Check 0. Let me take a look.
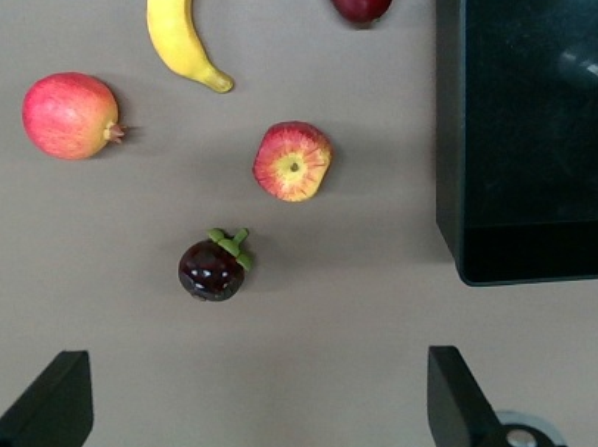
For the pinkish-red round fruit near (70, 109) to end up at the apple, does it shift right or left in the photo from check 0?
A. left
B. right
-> B.
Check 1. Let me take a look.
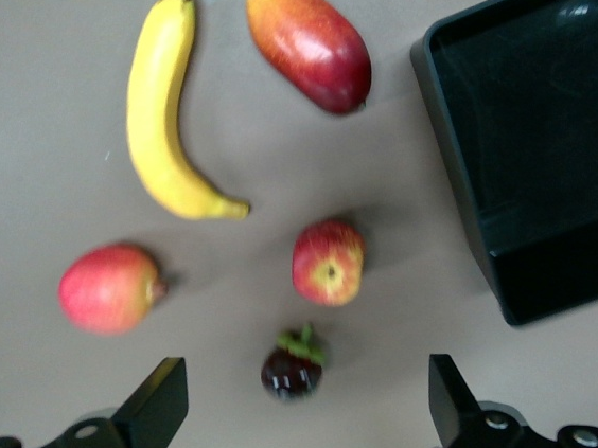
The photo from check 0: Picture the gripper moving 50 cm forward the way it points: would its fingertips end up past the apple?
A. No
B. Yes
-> B.
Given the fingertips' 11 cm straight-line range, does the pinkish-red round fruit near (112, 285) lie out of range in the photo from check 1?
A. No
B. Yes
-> B.
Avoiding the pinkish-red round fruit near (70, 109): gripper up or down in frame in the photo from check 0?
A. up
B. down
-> B.
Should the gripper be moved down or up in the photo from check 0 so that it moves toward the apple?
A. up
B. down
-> A.
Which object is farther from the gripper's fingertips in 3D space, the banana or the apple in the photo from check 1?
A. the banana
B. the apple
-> A.
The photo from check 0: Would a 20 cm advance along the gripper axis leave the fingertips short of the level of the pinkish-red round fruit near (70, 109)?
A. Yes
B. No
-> A.
